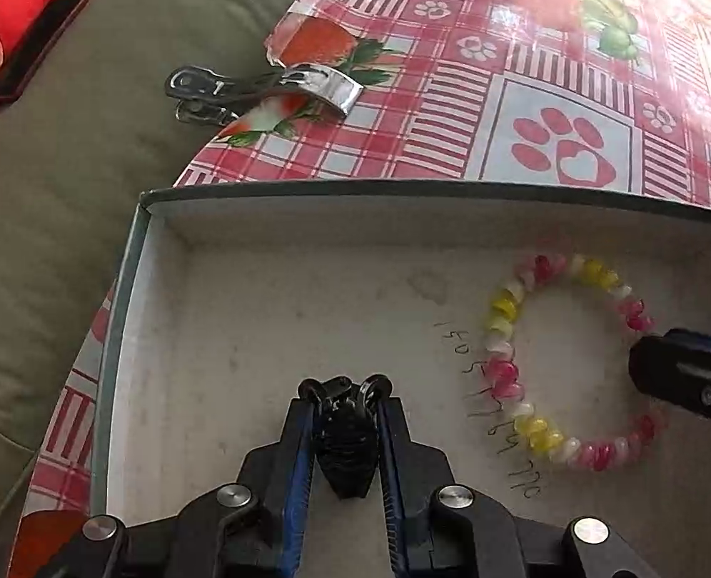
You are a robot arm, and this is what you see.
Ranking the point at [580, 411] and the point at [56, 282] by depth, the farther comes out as the point at [56, 282].
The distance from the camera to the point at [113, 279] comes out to 29.4 centimeters.
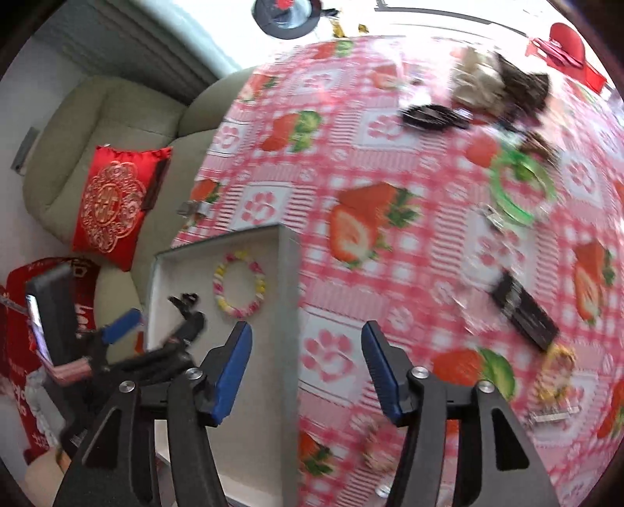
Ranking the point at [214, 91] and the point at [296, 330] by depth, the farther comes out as the point at [214, 91].
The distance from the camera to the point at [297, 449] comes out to 17.7 centimeters.
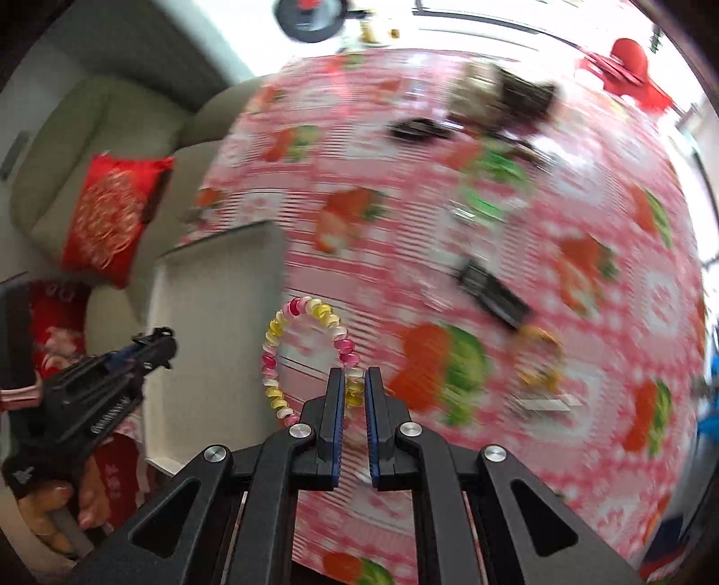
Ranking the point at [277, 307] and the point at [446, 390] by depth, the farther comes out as the point at [277, 307].
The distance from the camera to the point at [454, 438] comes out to 20.1 centimeters.
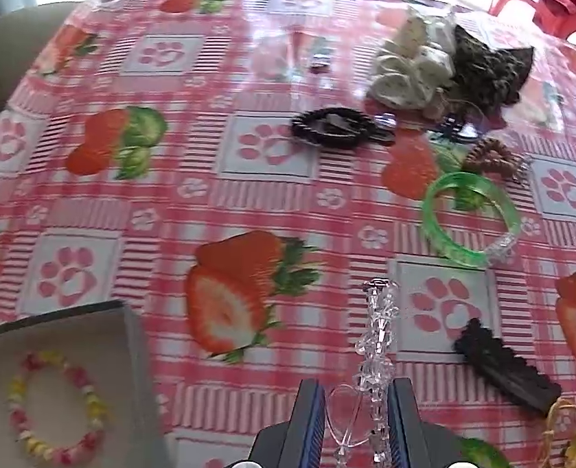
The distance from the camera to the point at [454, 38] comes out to 34.3 centimeters.
